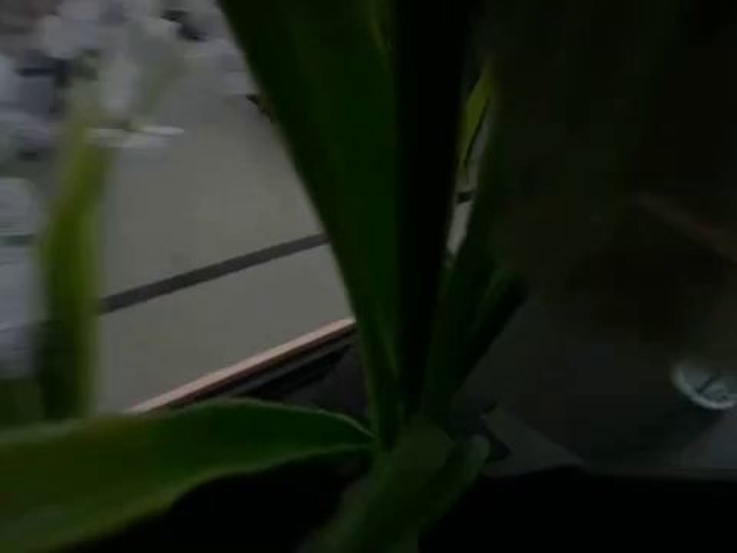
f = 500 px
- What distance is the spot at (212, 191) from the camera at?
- 215 centimetres
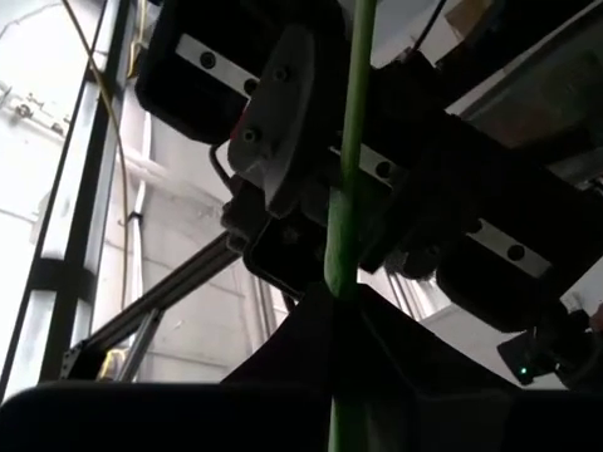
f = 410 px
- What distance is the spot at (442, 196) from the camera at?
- 15 centimetres
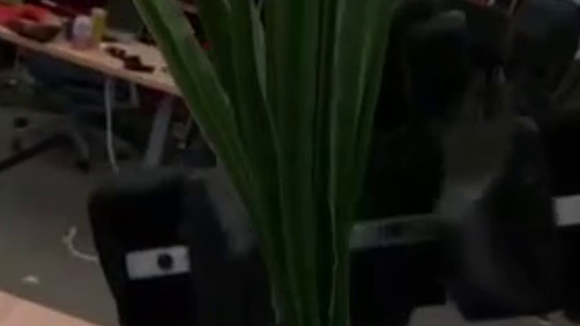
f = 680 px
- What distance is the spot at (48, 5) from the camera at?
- 318 centimetres
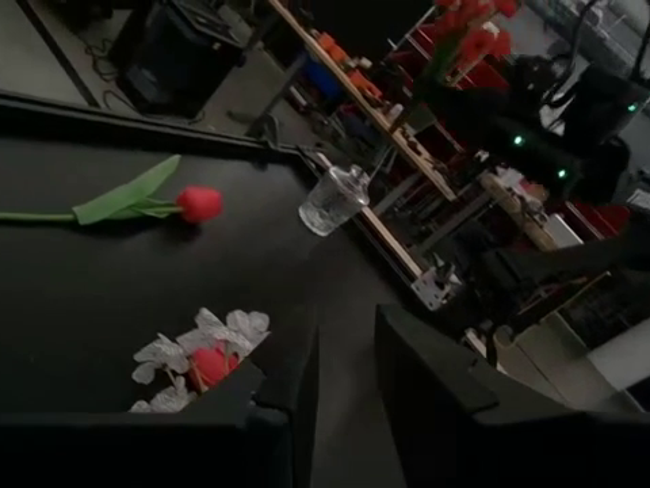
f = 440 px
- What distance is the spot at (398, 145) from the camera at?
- 273 centimetres
